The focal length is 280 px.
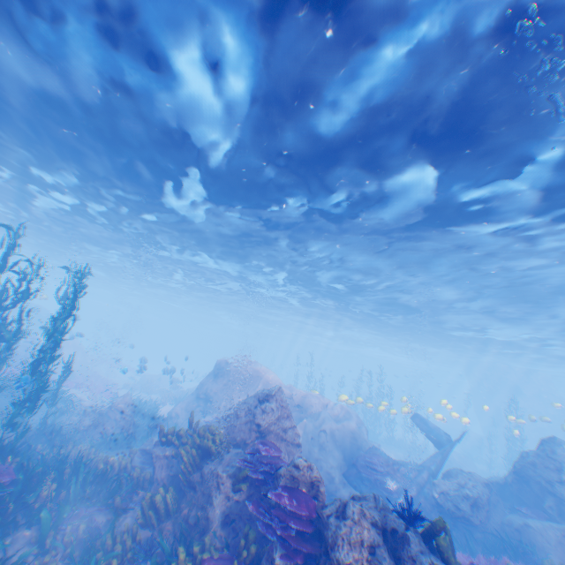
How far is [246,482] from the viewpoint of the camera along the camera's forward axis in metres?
7.37

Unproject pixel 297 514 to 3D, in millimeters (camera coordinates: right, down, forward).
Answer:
(294, 4678, 5703)

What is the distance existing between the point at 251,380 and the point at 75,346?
2200cm

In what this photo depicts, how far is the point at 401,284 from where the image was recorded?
1995cm

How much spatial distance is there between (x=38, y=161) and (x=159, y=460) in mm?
15613

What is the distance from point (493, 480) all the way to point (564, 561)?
14.6ft

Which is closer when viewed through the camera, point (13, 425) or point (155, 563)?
point (155, 563)

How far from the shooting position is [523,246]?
12500mm

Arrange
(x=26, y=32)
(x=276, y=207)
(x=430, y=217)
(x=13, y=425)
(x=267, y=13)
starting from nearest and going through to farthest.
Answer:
(x=267, y=13)
(x=26, y=32)
(x=13, y=425)
(x=430, y=217)
(x=276, y=207)

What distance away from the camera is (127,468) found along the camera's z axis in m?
10.0

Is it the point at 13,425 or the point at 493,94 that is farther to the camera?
the point at 13,425

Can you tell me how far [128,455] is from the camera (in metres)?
12.1

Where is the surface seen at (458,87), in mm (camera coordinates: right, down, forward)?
(4274, -4724, 6855)

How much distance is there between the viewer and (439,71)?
261 inches

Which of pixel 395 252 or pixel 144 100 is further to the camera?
pixel 395 252

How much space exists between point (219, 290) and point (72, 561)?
28.9 metres

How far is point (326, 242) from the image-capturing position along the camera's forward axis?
53.1 ft

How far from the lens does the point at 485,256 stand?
13969mm

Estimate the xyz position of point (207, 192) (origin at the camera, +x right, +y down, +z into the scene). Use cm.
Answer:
(-363, -441, 1377)

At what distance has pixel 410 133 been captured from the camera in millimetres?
8328

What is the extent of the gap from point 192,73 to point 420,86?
6167mm

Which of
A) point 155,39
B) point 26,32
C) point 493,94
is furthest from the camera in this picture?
point 26,32

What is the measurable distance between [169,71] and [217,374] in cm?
1729
